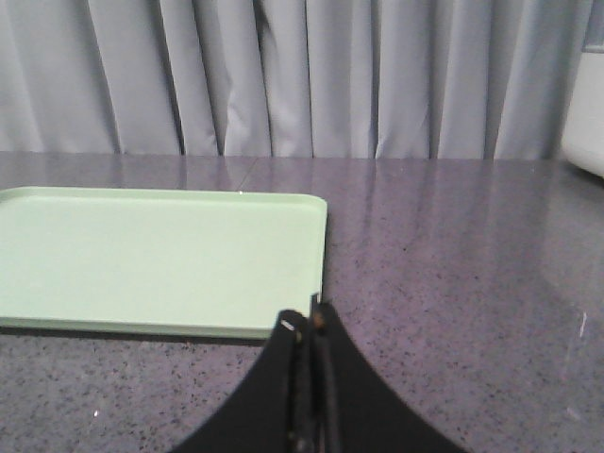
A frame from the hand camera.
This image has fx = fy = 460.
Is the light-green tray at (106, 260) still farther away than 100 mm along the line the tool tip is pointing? Yes.
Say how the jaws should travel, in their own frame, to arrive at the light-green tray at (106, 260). Left: 168 mm, then down: 103 mm, then forward: 257 mm.
